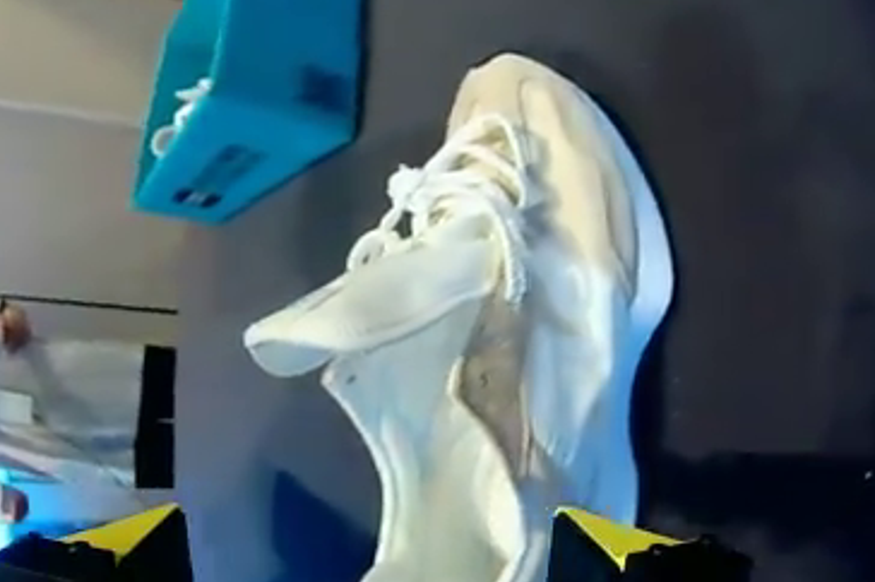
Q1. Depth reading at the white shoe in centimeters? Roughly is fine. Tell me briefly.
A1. Relative to the camera, the white shoe sits at a depth of 16 cm.

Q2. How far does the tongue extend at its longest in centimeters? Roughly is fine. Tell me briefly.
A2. Lengthwise, the tongue comes in at around 9 cm.

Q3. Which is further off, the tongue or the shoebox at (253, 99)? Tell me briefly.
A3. As for the tongue and the shoebox at (253, 99), the farther away is the shoebox.

